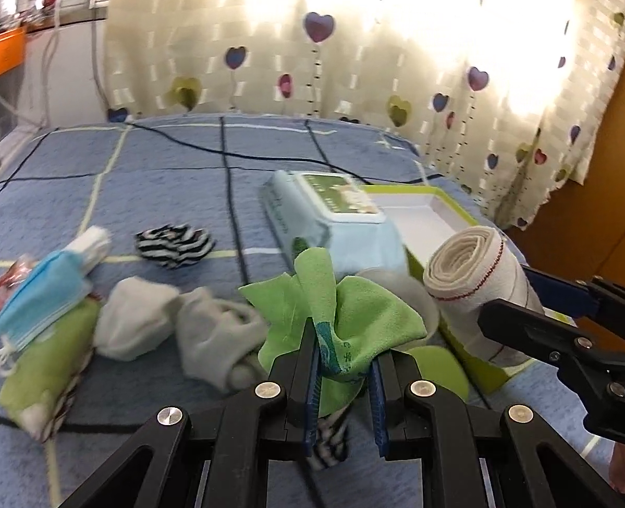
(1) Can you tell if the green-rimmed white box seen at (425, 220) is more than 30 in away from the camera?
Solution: No.
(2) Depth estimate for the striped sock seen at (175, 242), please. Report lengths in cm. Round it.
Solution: 25
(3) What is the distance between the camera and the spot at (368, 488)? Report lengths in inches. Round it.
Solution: 6
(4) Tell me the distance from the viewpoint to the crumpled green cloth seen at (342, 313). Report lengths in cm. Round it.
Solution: 11
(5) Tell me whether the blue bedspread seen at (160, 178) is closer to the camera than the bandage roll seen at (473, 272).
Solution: No.
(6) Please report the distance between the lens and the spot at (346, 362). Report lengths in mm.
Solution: 96
